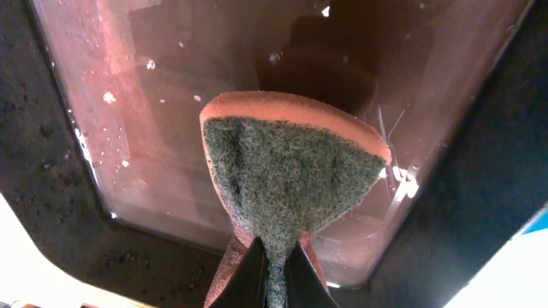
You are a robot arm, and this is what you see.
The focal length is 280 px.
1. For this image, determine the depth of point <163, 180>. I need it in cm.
15.2
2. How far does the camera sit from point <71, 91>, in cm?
13.1
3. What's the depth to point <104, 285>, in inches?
6.3
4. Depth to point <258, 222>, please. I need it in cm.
8.1
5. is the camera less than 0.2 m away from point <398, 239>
Yes.
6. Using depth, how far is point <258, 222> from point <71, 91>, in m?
0.116
